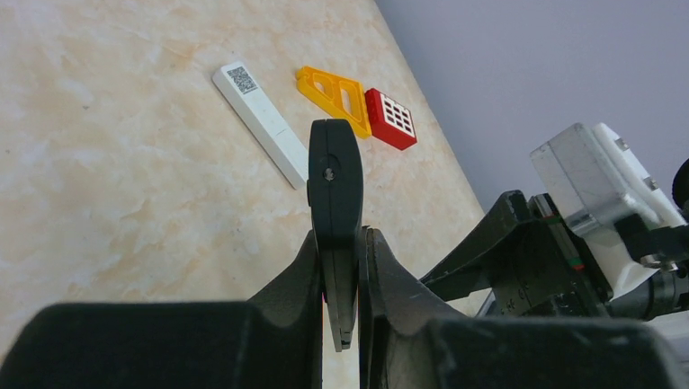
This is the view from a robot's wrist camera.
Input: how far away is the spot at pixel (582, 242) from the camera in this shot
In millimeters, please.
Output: roughly 187 mm
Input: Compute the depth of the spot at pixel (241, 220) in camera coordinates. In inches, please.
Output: roughly 14.3 in
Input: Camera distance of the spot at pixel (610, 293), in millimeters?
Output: roughly 173 mm
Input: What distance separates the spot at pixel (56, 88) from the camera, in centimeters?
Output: roughly 28.9 cm
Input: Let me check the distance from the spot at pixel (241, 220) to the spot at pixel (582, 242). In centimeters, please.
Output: roughly 27.6 cm
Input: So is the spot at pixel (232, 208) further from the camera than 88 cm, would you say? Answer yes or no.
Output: no
